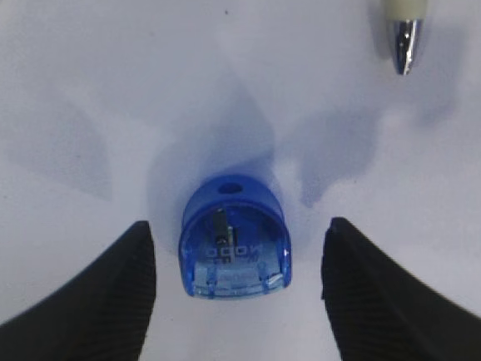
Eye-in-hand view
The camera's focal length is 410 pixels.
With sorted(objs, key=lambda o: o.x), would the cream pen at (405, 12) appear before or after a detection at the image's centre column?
after
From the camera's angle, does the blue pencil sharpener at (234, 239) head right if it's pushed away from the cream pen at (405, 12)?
no
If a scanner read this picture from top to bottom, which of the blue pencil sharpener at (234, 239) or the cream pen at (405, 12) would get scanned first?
the cream pen
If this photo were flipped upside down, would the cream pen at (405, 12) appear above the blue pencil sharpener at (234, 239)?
no
